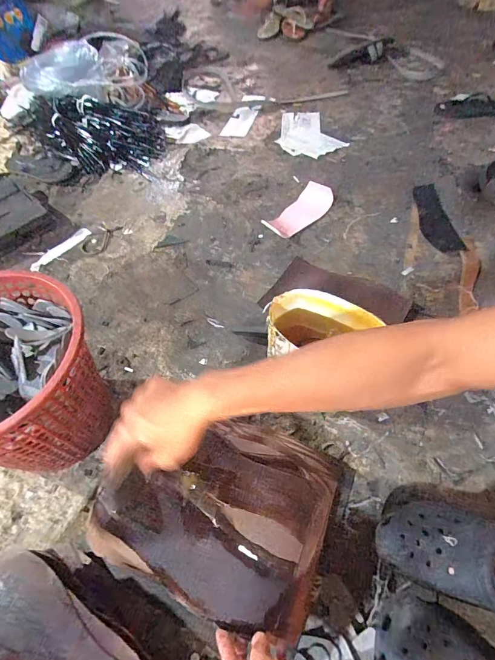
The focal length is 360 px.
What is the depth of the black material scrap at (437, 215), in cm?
90.1
